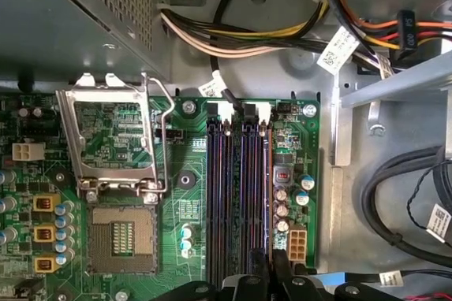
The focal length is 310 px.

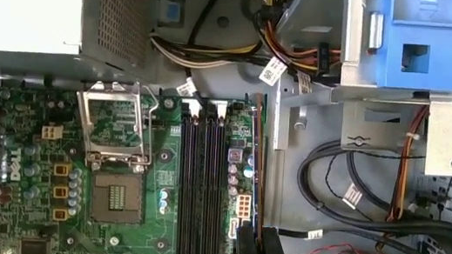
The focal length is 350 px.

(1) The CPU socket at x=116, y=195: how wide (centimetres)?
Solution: 4.1
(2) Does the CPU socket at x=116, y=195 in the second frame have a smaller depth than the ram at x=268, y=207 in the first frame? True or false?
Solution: false
